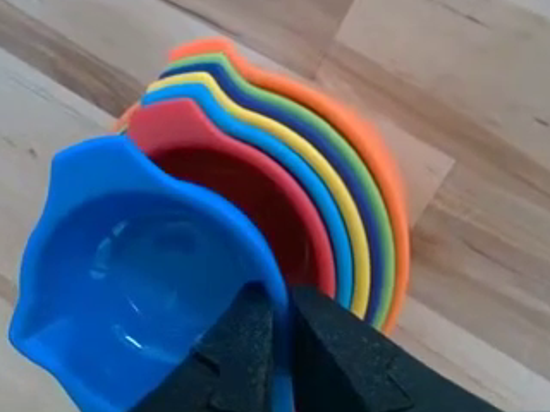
Prompt: Given point (x=372, y=74) and the blue cup near (x=121, y=297), return the one closer to the camera.
Response: The blue cup near (x=121, y=297)

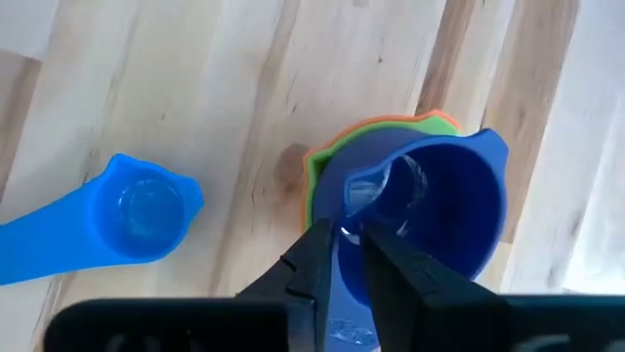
Prompt: Given point (x=566, y=272) and point (x=102, y=200), return the one closer to the camera.
Response: Point (x=102, y=200)

